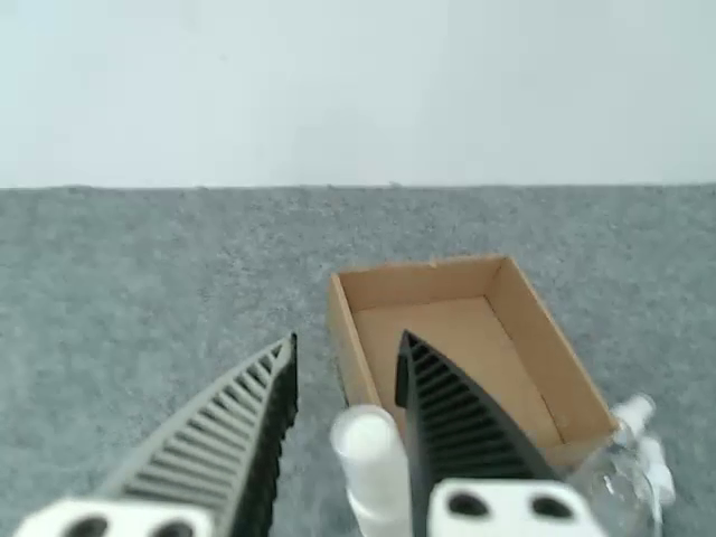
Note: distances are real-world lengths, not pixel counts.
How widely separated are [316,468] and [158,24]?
0.313m

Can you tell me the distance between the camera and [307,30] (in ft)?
1.211

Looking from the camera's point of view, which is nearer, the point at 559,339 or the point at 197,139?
the point at 559,339

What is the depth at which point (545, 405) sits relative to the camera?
34.3 centimetres

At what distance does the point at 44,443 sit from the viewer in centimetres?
28.9

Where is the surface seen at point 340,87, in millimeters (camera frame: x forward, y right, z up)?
(407, -12, 149)

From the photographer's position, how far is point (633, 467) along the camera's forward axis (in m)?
0.317

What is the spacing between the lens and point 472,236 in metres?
0.433

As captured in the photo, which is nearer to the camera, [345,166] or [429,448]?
[429,448]

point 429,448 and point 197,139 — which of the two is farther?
point 197,139

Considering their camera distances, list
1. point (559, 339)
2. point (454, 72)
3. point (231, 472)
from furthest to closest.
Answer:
point (454, 72) → point (559, 339) → point (231, 472)

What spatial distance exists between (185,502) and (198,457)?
1.0cm

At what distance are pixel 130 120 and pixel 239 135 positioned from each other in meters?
0.084

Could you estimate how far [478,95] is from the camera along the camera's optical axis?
1.413 feet

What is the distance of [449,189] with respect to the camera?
471 mm

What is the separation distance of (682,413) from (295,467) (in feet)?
0.871

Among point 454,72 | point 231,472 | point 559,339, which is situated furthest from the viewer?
point 454,72

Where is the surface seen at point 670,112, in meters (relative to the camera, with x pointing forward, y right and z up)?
(0.467, 0.291, 0.148)

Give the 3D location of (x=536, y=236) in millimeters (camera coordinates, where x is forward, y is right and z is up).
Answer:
(440, 158, 31)

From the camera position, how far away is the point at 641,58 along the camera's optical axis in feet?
1.377

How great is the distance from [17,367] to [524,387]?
32.9 centimetres

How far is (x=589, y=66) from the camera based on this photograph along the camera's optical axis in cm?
42.2

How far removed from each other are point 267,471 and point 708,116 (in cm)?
54.4
